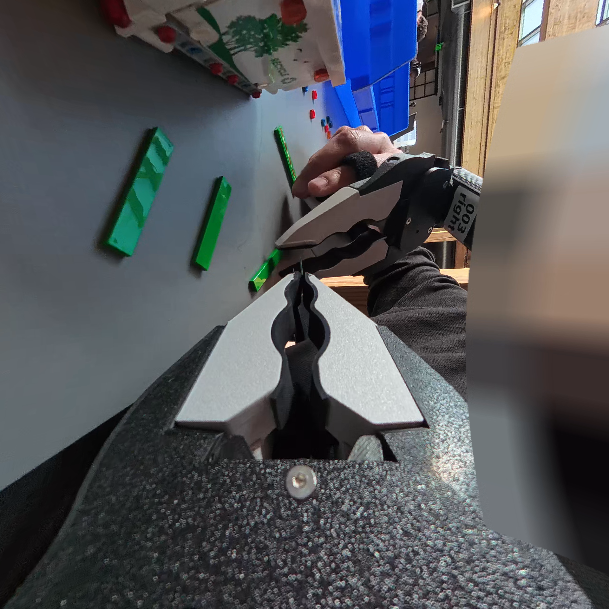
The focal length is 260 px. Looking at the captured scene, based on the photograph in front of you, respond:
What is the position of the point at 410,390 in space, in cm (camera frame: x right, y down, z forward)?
(3.0, 2.4, 7.2)

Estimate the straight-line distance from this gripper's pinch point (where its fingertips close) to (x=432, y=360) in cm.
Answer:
19.4

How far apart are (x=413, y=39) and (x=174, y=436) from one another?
1.432 feet

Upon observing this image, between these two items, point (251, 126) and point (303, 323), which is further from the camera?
point (303, 323)

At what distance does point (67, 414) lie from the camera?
68mm

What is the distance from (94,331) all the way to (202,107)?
105 millimetres

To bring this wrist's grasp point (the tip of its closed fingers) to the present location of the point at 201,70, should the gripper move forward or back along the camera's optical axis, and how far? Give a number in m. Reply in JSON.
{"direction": "back", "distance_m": 0.038}

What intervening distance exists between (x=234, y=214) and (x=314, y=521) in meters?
0.134

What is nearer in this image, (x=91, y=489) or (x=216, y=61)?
(x=91, y=489)

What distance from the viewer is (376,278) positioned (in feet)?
1.530

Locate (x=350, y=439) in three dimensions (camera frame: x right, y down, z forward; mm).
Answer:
(13, 37, 71)

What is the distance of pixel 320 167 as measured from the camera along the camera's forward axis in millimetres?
190

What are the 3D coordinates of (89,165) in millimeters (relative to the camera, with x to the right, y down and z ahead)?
(-61, -40, 73)

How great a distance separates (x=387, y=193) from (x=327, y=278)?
0.668 m

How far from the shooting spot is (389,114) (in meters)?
0.488

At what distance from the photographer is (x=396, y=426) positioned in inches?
2.51

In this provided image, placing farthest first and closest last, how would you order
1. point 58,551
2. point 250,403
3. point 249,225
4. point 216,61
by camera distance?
point 249,225
point 216,61
point 250,403
point 58,551

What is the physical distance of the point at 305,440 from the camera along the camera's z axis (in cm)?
20.5

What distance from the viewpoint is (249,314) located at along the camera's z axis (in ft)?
0.337

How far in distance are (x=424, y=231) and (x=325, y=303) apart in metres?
0.171

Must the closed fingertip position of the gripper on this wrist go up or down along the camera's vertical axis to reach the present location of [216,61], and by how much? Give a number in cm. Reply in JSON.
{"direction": "up", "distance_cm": 8.6}

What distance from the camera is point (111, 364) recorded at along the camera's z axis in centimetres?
7.9

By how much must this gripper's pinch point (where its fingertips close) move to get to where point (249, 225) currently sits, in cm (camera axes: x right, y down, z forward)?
(-3.3, -3.2, 0.0)

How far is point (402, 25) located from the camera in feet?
0.969

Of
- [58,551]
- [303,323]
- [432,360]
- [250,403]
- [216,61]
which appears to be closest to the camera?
[58,551]

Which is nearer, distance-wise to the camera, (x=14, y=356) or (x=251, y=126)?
(x=14, y=356)

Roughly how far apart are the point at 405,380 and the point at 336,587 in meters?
0.049
